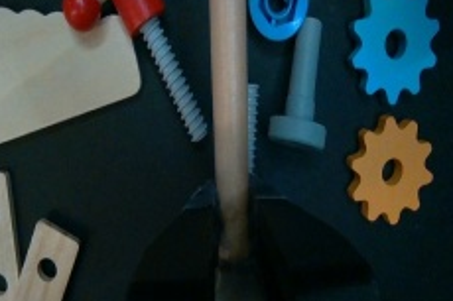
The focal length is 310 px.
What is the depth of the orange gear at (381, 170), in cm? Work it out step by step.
True size ≈ 5.0 cm
Edges: (353, 170), (426, 170)
Size in pixels = 426 - 353 = 73 px
Distance = focal length × true size / size in pixels = 310 × 5.0 / 73 = 21.2 cm
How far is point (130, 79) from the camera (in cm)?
19.5
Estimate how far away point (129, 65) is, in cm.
19.3
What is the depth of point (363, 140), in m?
0.20
